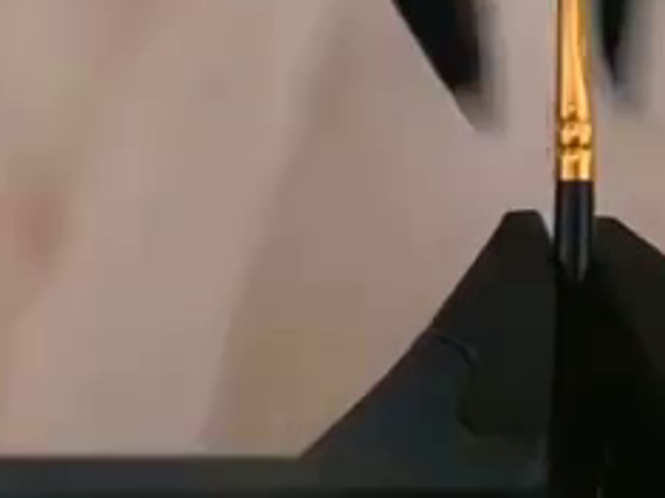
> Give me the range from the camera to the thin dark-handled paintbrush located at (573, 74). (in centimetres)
Roughly 10.3 cm from the viewpoint.
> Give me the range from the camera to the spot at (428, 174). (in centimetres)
Roughly 21.0 cm from the viewpoint.
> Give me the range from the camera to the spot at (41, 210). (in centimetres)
Roughly 22.5 cm from the viewpoint.
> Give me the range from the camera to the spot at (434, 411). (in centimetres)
Roughly 6.3 cm from the viewpoint.
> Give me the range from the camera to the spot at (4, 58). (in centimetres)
Roughly 24.9 cm from the viewpoint.
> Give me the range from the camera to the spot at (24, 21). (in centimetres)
Roughly 25.4 cm from the viewpoint.
